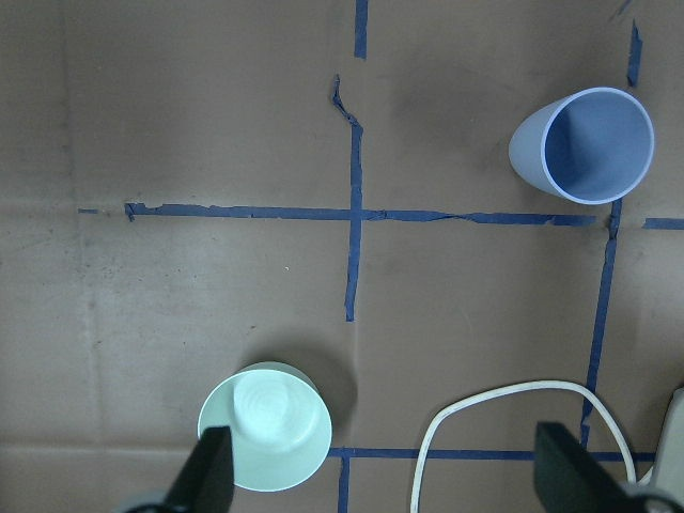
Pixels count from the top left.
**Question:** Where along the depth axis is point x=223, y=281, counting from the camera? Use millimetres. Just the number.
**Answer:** 455

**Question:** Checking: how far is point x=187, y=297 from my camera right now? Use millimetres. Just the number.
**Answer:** 458

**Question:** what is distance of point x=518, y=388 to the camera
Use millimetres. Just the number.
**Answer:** 476

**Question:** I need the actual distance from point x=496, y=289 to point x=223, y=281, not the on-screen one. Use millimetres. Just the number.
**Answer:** 253

